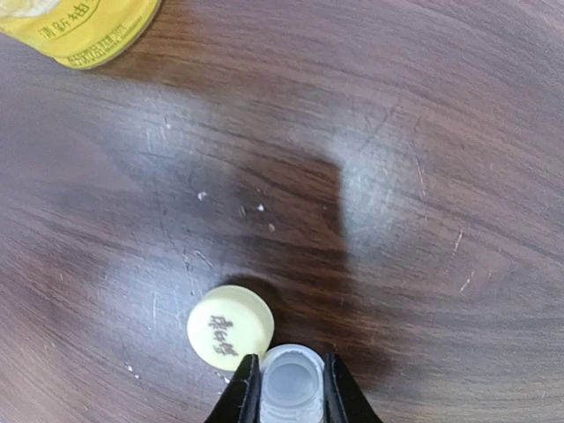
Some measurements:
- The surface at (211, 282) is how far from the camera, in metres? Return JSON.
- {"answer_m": 0.105}
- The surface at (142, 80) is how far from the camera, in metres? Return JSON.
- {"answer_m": 0.105}
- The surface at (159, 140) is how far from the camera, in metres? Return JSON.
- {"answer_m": 0.105}
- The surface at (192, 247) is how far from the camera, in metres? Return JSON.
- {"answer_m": 0.105}
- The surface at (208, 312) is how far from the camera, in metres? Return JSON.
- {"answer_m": 0.094}
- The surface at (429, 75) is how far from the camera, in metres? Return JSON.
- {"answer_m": 0.093}
